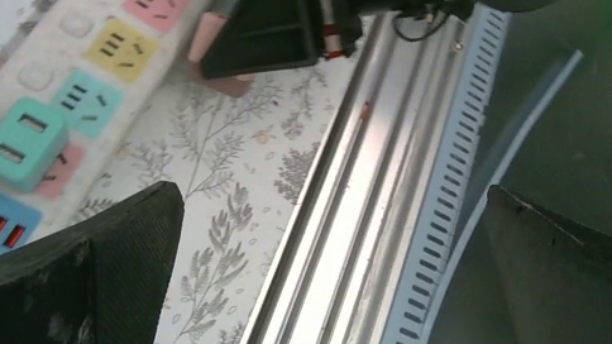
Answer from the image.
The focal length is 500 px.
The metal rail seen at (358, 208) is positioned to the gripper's right.
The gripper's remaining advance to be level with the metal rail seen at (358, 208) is 5.0 inches.
